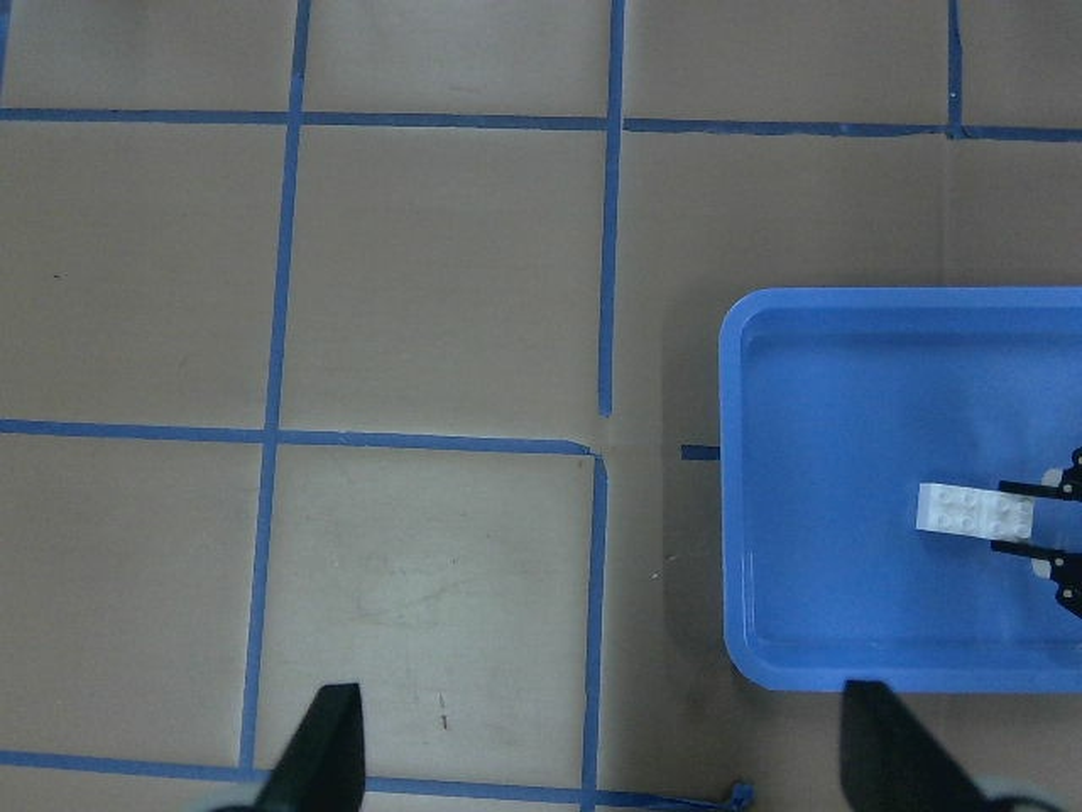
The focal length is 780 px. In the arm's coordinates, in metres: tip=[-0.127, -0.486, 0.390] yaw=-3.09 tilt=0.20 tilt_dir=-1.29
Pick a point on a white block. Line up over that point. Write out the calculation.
White block: at (949, 508)
Where the gripper would land: (590, 541)
Error right in the picture ≈ 0.239 m
Error up in the picture ≈ 0.023 m
Picture right, in the arm's axes = (cos(yaw), sin(yaw)) = (cos(-3.09), sin(-3.09)) = (-0.999, -0.052)
Picture up, in the arm's axes = (-sin(yaw), cos(yaw)) = (0.052, -0.999)
Move = error right × picture right + error up × picture up = 0.239 × (-0.999, -0.052) + 0.023 × (0.052, -0.999) = (-0.238, -0.035) m
New position = tip + move = (-0.127, -0.486) + (-0.238, -0.035) = (-0.365, -0.521) m
Length of the move = √((-0.238)² + (-0.035)²) = 0.241 m
Lined up already (within 0.02 m)? 0.241 ≥ 0.02, so no
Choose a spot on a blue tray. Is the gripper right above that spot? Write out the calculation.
Blue tray: at (863, 396)
Where the gripper would land: (590, 541)
Error right in the picture ≈ 0.192 m
Error up in the picture ≈ 0.100 m
Picture right, in the arm's axes = (cos(yaw), sin(yaw)) = (cos(-3.09), sin(-3.09)) = (-0.999, -0.052)
Picture up, in the arm's axes = (-sin(yaw), cos(yaw)) = (0.052, -0.999)
Move = error right × picture right + error up × picture up = 0.192 × (-0.999, -0.052) + 0.100 × (0.052, -0.999) = (-0.187, -0.110) m
New position = tip + move = (-0.127, -0.486) + (-0.187, -0.110) = (-0.314, -0.596) m
Length of the move = √((-0.187)² + (-0.110)²) = 0.217 m
Lined up (within 0.02 m)? 0.217 ≥ 0.02, so no
